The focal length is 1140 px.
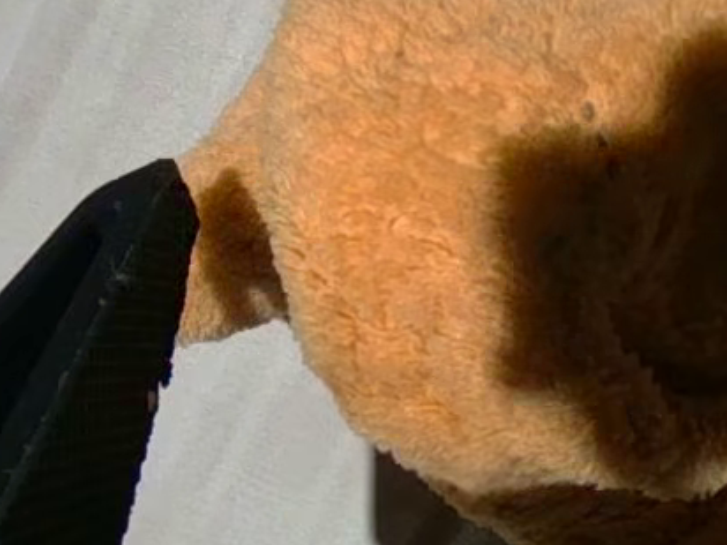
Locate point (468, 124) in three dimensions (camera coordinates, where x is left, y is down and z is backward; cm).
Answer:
(-1.0, -1.4, -11.0)

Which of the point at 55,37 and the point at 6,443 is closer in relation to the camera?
the point at 6,443

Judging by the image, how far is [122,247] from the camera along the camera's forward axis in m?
0.105

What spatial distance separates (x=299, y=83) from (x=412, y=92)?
1.2 centimetres

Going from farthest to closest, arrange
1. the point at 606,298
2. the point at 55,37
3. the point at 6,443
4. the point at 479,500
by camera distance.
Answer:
1. the point at 55,37
2. the point at 479,500
3. the point at 606,298
4. the point at 6,443

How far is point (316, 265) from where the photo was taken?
0.117 meters

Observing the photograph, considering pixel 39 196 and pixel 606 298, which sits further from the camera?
pixel 39 196

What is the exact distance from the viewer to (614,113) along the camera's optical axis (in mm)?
106

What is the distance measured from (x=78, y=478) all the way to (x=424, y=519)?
133mm

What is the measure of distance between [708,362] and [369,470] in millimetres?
108

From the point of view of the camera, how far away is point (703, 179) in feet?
0.363

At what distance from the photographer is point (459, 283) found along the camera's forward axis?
4.34 inches

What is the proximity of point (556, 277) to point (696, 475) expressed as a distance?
30mm

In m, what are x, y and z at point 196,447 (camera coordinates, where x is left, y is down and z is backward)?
(0.032, 0.034, -0.230)

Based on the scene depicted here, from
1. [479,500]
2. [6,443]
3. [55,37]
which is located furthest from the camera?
[55,37]

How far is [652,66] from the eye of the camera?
106 millimetres

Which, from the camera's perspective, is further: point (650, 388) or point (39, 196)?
point (39, 196)

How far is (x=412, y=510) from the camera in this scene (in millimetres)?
217

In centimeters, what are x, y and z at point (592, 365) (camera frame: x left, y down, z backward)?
(-2.3, 0.9, -11.1)

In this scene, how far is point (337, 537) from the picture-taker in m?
0.223

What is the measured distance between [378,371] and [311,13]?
3.7 centimetres

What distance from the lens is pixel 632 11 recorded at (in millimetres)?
109

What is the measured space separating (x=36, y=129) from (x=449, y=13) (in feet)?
0.459
